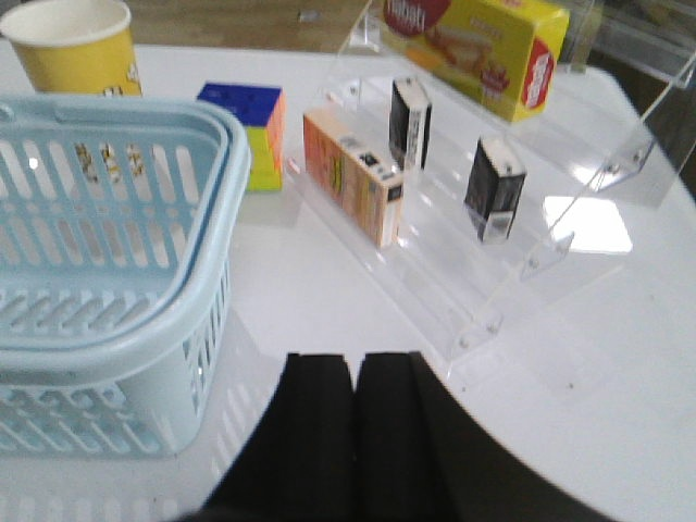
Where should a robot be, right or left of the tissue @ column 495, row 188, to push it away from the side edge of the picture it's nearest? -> right
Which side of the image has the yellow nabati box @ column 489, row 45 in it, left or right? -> right
